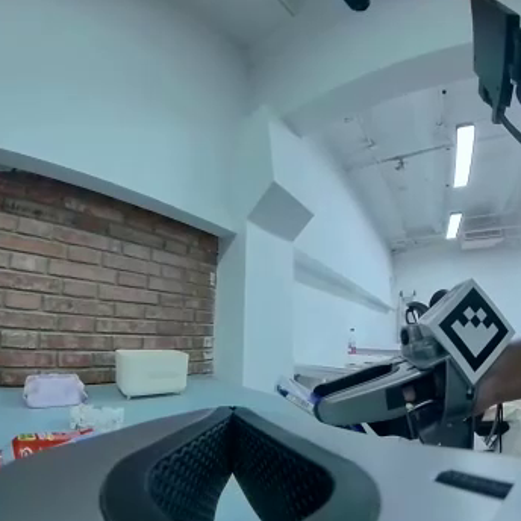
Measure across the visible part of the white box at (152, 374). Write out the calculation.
Actual span ≈ 20.8 cm
Edges: (115, 374), (187, 374)
Span in the image = 187 − 115 = 72 px
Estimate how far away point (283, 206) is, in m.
1.041
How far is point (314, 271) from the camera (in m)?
1.841
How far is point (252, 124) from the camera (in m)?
1.046
